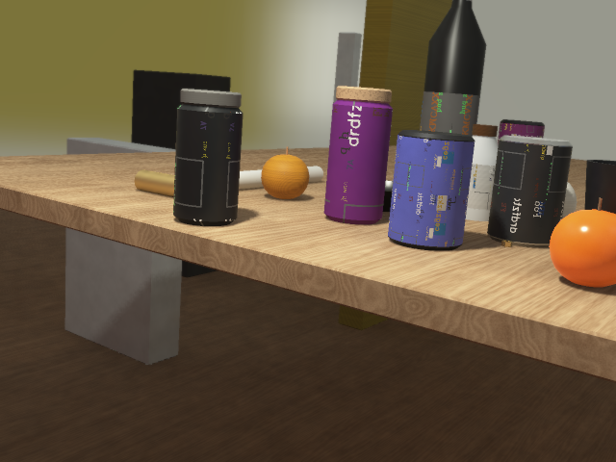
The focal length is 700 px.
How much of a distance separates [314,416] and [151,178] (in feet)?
3.75

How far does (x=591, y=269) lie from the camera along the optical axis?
21.56 inches

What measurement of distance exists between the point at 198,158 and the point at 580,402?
1.76 metres

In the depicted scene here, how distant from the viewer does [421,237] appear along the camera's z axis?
663 millimetres

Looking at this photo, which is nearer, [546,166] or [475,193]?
[546,166]

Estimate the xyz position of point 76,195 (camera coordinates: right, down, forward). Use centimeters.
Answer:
(-27.2, -4.1, 82.2)

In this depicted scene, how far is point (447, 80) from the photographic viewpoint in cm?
106.1

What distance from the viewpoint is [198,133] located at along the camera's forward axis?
2.224ft

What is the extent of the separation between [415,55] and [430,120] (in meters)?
1.52

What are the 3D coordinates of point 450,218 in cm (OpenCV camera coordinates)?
(13.5, -1.1, 66.2)

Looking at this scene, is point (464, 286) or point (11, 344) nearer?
point (464, 286)

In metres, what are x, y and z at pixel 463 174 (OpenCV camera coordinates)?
(0.147, -0.053, 0.660)

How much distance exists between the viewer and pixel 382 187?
77.8 centimetres

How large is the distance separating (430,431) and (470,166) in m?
1.29

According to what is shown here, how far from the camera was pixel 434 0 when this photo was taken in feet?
8.40

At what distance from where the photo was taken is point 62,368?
2029 mm

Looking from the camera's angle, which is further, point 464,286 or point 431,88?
point 431,88

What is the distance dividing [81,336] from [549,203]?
1.89 m

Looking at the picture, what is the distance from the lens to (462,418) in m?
1.90

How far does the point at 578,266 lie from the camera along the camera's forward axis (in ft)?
1.81

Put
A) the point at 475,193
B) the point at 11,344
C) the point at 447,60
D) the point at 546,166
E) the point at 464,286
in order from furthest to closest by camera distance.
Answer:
the point at 11,344 > the point at 447,60 > the point at 475,193 > the point at 546,166 > the point at 464,286

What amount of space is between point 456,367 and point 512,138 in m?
1.67

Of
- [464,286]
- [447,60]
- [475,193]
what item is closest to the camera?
[464,286]
